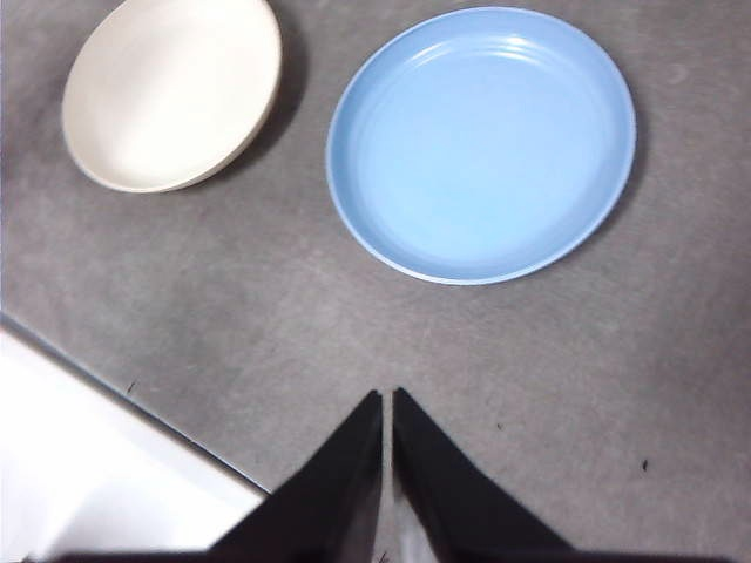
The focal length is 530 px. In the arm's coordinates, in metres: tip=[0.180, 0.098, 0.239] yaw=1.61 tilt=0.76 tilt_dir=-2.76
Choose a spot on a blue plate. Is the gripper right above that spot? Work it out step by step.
Blue plate: pixel (481, 143)
Spot straight below the gripper: (490, 442)
Gap right in the picture: about 0.007 m
Gap up in the picture: about 0.200 m
Picture right, in the arm's axes = (cos(yaw), sin(yaw)) = (cos(1.61), sin(1.61)) = (-0.039, 0.999)
Picture up, in the arm's axes = (-sin(yaw), cos(yaw)) = (-0.999, -0.039)
Move = gap right * picture right + gap up * picture up = 0.007 * (-0.039, 0.999) + 0.200 * (-0.999, -0.039) = (-0.200, -0.001) m
Target = tip + move = (0.180, 0.098) + (-0.200, -0.001) = (-0.020, 0.097) m
Length of the move = sqrt((-0.200)^2 + (-0.001)^2) = 0.200 m
Lined up (within 0.02 m)? 0.200 >= 0.02, so no
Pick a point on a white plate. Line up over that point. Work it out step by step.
White plate: pixel (170, 89)
Spot straight below the gripper: (490, 442)
Gap right in the picture: about -0.249 m
Gap up in the picture: about 0.286 m
Picture right, in the arm's axes = (cos(yaw), sin(yaw)) = (cos(1.61), sin(1.61)) = (-0.039, 0.999)
Picture up, in the arm's axes = (-sin(yaw), cos(yaw)) = (-0.999, -0.039)
Move = gap right * picture right + gap up * picture up = -0.249 * (-0.039, 0.999) + 0.286 * (-0.999, -0.039) = (-0.276, -0.260) m
Target = tip + move = (0.180, 0.098) + (-0.276, -0.260) = (-0.096, -0.162) m
Length of the move = sqrt((-0.276)^2 + (-0.260)^2) = 0.379 m
Lined up before the move (within 0.02 m)? 0.379 >= 0.02, so no
